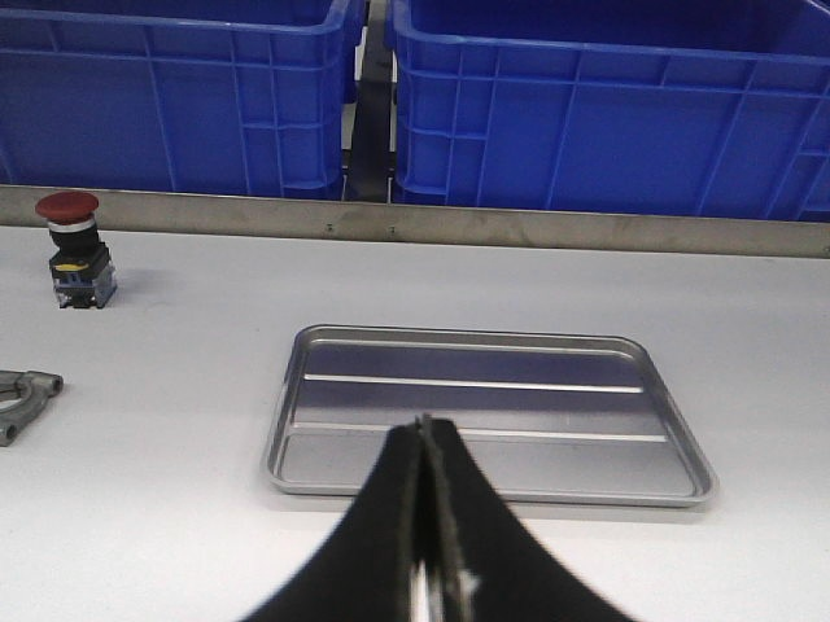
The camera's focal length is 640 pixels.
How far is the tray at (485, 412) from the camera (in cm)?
36.9
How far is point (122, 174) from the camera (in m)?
0.56
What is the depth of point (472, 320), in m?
0.47
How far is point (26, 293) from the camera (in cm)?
47.0
